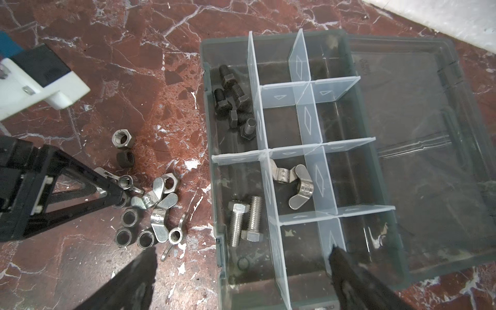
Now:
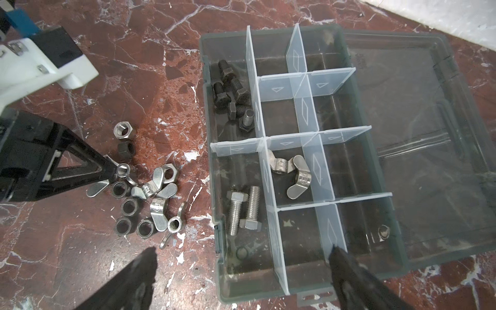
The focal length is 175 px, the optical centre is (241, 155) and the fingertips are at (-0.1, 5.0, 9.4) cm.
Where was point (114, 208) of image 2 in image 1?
[113, 218]
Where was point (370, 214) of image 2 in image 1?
[371, 223]
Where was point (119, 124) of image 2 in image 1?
[118, 132]
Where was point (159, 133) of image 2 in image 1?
[159, 141]
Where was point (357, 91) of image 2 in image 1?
[361, 98]
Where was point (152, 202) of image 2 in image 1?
[152, 213]
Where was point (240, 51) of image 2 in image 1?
[242, 56]
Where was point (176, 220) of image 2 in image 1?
[177, 231]
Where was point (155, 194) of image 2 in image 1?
[155, 205]
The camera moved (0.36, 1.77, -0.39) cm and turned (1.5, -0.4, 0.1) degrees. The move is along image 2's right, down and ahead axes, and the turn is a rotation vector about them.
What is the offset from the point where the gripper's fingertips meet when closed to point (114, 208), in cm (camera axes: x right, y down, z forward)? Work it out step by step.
Same point in image 1: (113, 218)
Lens distortion: small
With the camera's turn undone = (113, 218) rotated by (-1.5, 0.4, -0.1) degrees = (114, 223)
Shift in y = 223 - 208 = 15 px
Pixels from centre = 223 - 155 = 68 px
Depth = (focal length * move down - pixels from centre * move ahead) / shift = (175 * 1.77 - 68 * (-0.39)) / 15 = (309.75 - (-26.52)) / 15 = 336.27 / 15 = 22.4 cm
Right of the camera ~ -16.3 cm
Down from the camera ~ 6.3 cm
From the fingertips = (right, down, depth) - fingertips = (-16.3, 6.3, 22.4) - (-0.1, 5.0, 9.4) = (-16.2, 1.3, 13.0) cm
If I closed now, would that point be between the fingertips? no
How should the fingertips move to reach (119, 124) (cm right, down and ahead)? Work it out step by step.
Same point in image 1: (118, 132)
Lens distortion: small
With the camera's turn undone = (118, 132) rotated by (-1.5, 0.4, -0.1) degrees = (120, 137)
Shift in y = 137 - 124 = 13 px
Pixels from centre = 137 - 155 = -18 px
Depth = (focal length * move down - pixels from centre * move ahead) / shift = (175 * 1.77 - (-18) * (-0.39)) / 13 = (309.75 - 7.02) / 13 = 302.73 / 13 = 23.3 cm
Right of the camera ~ -16.2 cm
Down from the camera ~ -3.9 cm
From the fingertips = (right, down, depth) - fingertips = (-16.2, -3.9, 23.3) - (-0.1, 5.0, 9.4) = (-16.1, -8.9, 13.9) cm
If I closed now, would that point be between the fingertips? no
